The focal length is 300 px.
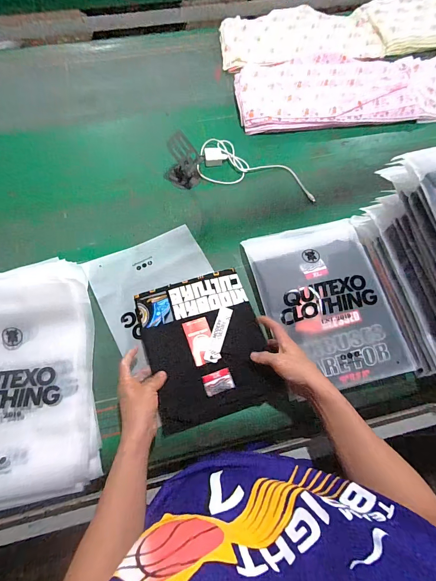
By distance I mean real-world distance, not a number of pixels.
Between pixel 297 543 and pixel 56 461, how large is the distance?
0.42m

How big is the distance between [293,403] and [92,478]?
37.7cm

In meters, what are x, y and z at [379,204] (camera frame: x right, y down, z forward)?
(0.332, -0.177, 0.624)

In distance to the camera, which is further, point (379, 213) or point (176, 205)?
point (176, 205)

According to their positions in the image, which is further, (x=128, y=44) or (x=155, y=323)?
(x=128, y=44)

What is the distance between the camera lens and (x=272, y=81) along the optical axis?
87.8cm

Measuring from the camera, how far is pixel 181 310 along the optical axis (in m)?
0.62

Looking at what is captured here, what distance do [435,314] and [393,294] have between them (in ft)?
0.30

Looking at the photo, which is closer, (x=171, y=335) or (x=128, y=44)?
(x=171, y=335)

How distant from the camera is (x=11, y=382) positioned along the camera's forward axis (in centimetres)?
55.1

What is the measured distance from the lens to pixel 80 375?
21.80 inches

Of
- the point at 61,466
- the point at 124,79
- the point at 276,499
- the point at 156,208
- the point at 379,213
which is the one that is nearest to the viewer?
the point at 276,499

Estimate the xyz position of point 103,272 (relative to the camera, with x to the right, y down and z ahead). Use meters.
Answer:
(-0.242, -0.038, 0.644)

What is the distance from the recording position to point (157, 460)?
1.726 feet

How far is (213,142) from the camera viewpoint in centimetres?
81.0

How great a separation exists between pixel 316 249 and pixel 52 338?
55.4cm

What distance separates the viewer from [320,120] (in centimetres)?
82.6

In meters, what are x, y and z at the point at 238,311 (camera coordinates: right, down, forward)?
(0.042, 0.043, 0.622)

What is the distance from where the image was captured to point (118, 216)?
73.1cm

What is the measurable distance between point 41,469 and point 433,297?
72.8cm

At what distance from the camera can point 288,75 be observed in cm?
88.9

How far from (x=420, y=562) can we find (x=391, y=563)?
19 millimetres

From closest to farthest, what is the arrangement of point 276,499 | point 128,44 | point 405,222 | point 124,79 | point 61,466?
point 276,499 → point 61,466 → point 405,222 → point 124,79 → point 128,44
